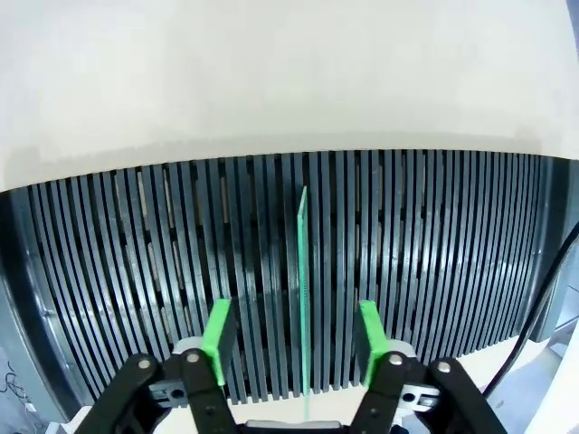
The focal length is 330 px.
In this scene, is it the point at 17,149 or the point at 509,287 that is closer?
the point at 17,149

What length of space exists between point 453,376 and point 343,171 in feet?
0.433

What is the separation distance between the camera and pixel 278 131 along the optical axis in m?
0.196

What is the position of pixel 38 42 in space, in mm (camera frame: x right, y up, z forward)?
(-174, 127, 147)

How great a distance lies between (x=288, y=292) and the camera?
0.683 ft

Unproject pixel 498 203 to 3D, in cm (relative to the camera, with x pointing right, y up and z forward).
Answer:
(16.4, 1.7, 21.8)

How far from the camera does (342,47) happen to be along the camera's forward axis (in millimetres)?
188

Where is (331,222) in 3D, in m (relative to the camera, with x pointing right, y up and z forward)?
(0.026, 0.002, 0.202)

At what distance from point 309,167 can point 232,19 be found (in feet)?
0.353

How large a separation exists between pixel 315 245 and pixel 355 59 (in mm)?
126

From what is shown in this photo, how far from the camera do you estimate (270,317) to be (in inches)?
8.16

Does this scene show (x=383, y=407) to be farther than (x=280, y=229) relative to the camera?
No

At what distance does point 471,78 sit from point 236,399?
31.0 centimetres

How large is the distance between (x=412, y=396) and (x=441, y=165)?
0.515 ft

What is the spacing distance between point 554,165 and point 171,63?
31.1cm

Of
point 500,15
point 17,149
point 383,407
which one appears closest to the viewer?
point 383,407

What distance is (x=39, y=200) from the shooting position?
6.26 inches

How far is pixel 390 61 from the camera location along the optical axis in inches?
7.69

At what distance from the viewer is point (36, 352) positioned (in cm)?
16.1

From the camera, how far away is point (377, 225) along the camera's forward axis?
0.669 ft

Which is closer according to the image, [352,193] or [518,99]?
[352,193]

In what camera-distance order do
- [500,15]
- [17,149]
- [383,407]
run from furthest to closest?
[500,15] → [17,149] → [383,407]

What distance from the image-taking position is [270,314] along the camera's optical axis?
0.678 feet
